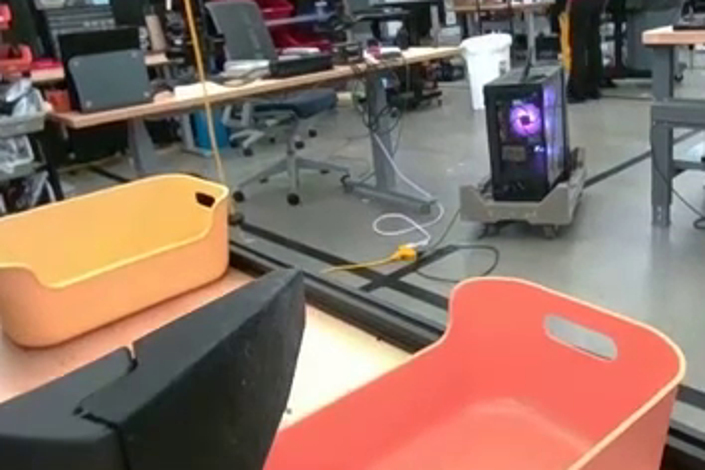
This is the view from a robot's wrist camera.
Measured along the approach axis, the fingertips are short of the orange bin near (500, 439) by 7.3 in.
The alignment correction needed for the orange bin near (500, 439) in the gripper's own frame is 0.7 in to the right and 7.9 in down.
